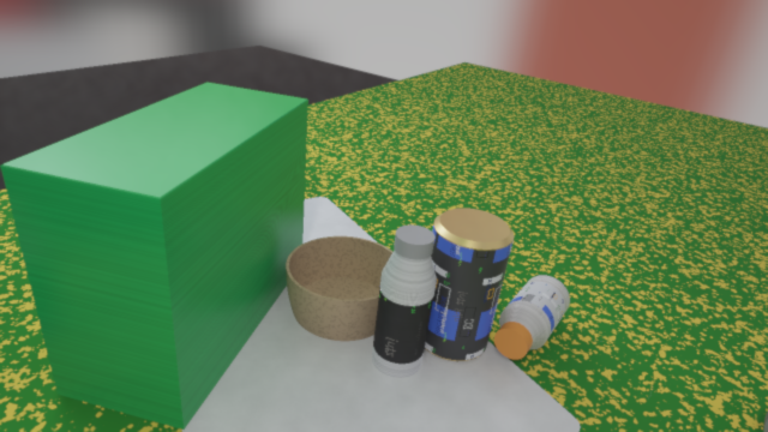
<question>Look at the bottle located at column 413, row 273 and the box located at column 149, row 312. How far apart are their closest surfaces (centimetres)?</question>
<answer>10.7 cm</answer>
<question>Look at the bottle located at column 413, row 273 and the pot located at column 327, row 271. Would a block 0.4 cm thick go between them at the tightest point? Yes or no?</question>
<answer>yes</answer>
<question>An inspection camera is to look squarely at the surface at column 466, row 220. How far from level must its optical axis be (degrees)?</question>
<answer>90 degrees</answer>
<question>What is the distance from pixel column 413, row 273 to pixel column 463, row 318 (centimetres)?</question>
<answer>7.2 cm</answer>
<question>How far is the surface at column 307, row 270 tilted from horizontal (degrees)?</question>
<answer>80 degrees</answer>
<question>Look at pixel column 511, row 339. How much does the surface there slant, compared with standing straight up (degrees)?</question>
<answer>1 degree</answer>
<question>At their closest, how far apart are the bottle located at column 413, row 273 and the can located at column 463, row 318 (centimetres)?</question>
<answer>0.5 cm</answer>
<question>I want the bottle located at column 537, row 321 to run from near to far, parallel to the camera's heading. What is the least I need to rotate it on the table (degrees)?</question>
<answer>32 degrees</answer>
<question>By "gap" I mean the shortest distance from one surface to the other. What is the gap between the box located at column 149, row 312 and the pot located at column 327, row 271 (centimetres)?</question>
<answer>0.9 cm</answer>
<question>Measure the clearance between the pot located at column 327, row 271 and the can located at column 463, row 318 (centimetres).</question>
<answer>2.0 cm</answer>
